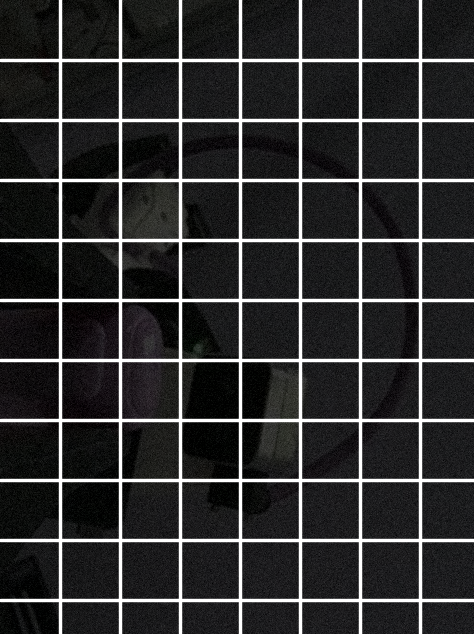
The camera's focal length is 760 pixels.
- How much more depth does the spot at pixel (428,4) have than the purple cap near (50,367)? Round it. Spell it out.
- sixty-six centimetres
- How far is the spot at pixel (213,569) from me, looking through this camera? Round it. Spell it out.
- eighty centimetres
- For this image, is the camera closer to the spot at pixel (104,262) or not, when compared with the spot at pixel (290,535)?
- yep
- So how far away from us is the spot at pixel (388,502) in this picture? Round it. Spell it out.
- seventy-eight centimetres
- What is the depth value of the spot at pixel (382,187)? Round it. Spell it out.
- eighty centimetres
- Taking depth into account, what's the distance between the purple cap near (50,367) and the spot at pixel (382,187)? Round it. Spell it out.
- seventy centimetres
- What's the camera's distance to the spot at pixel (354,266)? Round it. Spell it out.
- eighty centimetres
